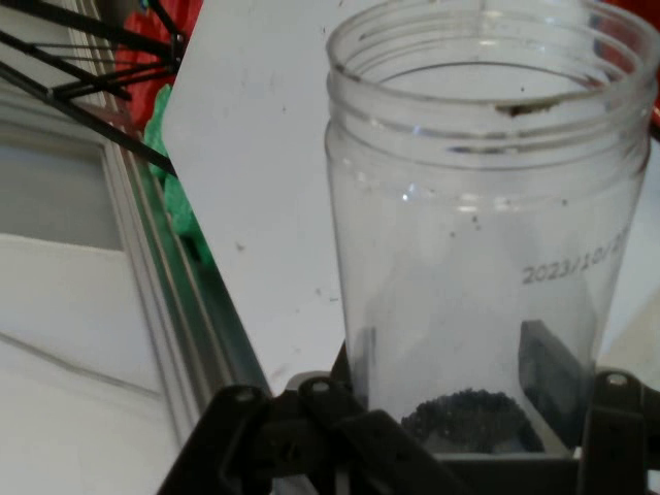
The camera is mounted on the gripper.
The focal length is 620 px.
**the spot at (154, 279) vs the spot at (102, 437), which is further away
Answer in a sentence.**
Of the spot at (154, 279) and the spot at (102, 437), the one with the larger depth is the spot at (154, 279).

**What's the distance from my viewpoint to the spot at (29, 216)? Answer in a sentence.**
The spot at (29, 216) appears at a camera distance of 85.8 cm.

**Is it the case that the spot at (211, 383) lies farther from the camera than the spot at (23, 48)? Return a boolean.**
False

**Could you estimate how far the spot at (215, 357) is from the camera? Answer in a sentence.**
Looking through the camera, the spot at (215, 357) is about 67.2 cm away.

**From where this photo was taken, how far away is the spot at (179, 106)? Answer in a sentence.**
From the lens, the spot at (179, 106) is about 72.4 cm away.

